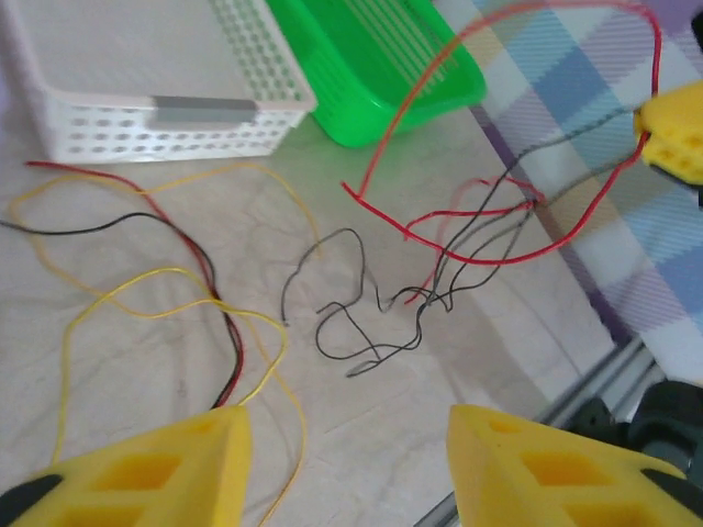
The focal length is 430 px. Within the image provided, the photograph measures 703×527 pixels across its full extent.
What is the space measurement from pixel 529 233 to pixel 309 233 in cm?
38.8

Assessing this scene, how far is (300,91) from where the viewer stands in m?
0.38

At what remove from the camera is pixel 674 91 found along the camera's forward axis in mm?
227

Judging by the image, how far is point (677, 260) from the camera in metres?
0.63

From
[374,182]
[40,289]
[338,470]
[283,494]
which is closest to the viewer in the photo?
[40,289]

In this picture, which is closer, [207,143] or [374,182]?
[207,143]

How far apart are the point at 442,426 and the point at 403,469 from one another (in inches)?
2.42

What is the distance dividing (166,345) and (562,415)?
0.44m

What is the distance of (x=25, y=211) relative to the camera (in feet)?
0.96

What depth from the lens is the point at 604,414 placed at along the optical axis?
521 millimetres

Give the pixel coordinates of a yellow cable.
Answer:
(166, 313)

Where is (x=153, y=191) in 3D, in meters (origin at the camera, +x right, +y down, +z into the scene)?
(-0.156, -0.060, 0.349)

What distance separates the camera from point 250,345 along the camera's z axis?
33.5cm

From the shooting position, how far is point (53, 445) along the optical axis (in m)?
0.24

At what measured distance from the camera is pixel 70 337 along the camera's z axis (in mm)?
273

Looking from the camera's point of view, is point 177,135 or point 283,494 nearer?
point 283,494

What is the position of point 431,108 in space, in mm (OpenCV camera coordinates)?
(91, -166, 456)

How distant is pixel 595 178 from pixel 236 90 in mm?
569
